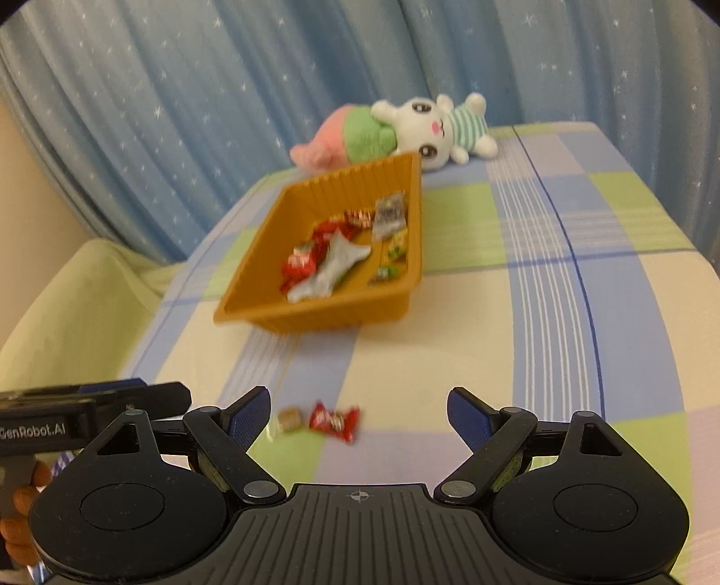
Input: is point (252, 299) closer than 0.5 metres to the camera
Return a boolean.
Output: true
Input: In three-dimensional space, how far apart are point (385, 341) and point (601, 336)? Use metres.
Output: approx 0.197 metres
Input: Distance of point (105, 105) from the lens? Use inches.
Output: Around 28.9 inches.
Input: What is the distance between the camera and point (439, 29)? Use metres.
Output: About 0.471 metres from the camera.
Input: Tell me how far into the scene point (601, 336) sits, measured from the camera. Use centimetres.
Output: Roughly 22.7 centimetres from the viewpoint.
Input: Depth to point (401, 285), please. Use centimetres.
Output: Around 25.6 centimetres.
